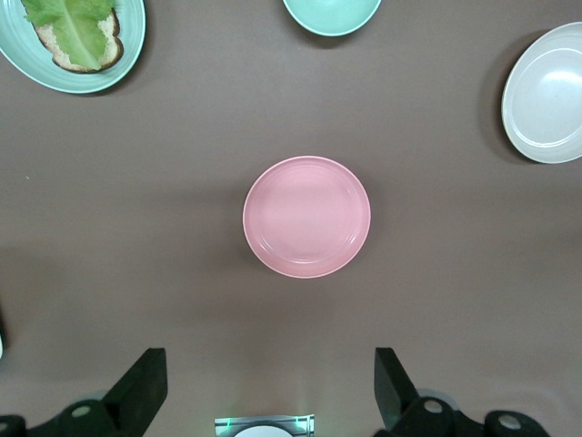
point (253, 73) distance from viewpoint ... 50 centimeters
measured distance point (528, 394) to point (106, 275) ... 84 centimeters
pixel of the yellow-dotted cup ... Not in frame
